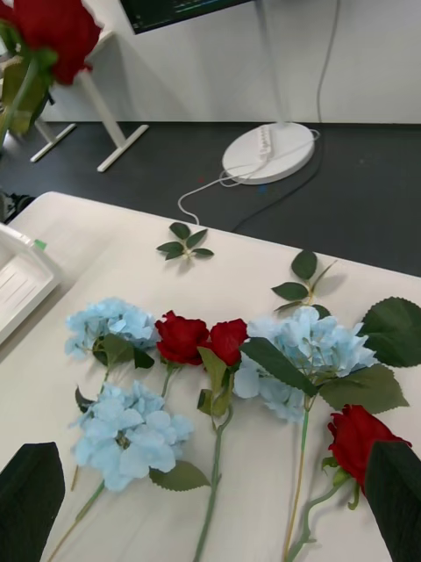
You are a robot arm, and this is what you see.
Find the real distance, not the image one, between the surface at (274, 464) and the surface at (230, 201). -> 168.2cm
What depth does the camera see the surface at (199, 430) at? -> 46.8cm
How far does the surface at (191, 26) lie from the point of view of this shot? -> 200.2cm
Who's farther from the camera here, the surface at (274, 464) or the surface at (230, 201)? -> the surface at (230, 201)
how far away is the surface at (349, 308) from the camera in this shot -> 50.2cm
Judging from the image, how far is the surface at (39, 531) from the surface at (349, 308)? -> 48.3cm
